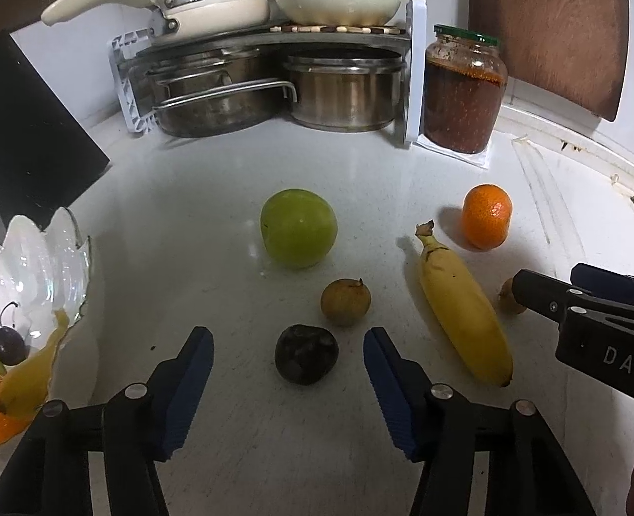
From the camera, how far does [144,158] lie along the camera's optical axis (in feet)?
1.087

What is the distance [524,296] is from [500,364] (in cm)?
3.9

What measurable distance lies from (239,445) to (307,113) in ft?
1.147

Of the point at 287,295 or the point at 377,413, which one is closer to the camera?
the point at 377,413

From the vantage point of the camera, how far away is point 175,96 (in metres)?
0.309

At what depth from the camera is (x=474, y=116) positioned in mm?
278

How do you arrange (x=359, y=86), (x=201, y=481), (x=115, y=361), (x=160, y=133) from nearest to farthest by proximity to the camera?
(x=201, y=481) < (x=115, y=361) < (x=359, y=86) < (x=160, y=133)

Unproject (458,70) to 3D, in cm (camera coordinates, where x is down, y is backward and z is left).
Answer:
(-19.0, -24.7, -15.1)

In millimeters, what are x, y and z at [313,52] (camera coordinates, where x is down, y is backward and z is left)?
(-232, -289, -2)

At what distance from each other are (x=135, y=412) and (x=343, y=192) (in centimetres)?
23.1

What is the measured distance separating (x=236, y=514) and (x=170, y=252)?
181mm

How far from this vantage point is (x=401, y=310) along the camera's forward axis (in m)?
0.174

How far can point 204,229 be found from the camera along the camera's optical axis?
22.8cm

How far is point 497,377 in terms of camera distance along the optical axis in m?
0.123

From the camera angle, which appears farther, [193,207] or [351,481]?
[193,207]

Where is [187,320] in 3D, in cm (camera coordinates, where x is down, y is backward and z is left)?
(3.8, -16.8, 7.7)

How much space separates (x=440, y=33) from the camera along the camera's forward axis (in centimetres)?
24.2

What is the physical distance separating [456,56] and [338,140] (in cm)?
17.0

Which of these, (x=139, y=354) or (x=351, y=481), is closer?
(x=351, y=481)

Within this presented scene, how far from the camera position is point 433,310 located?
0.162m

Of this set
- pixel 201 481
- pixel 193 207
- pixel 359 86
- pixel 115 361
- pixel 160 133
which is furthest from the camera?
pixel 160 133

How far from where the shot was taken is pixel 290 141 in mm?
336

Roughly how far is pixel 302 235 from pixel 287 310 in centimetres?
4.4
